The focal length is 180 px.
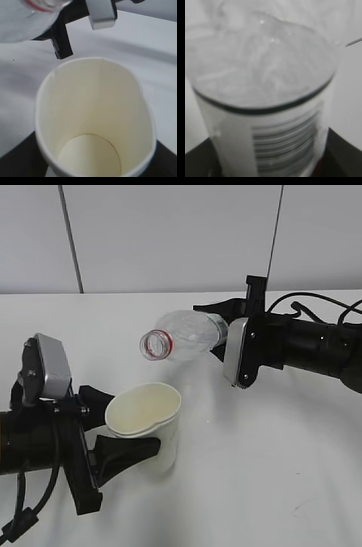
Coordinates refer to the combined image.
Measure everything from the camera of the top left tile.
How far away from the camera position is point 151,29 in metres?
0.561

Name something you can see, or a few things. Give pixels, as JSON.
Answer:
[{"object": "cup", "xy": [93, 121]}]

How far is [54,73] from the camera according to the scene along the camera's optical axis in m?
0.108

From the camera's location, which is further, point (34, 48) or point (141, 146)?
point (34, 48)

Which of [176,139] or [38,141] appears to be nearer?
[38,141]

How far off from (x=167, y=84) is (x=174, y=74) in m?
0.044

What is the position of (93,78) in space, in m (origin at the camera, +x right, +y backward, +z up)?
(0.004, -0.127, 0.007)

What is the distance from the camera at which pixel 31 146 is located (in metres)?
0.087

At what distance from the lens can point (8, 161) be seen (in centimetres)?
7.5

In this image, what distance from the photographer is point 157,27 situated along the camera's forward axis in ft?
1.917

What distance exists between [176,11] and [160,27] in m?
0.080

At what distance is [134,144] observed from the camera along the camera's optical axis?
4.24 inches

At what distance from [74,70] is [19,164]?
2.51 inches

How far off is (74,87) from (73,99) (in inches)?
0.43

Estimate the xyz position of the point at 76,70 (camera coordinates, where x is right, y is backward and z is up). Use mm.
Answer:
(-8, -119, 12)

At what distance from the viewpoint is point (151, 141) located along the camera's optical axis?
0.092m

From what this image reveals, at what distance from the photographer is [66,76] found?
0.117 metres

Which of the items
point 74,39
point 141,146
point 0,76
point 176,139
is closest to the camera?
point 141,146
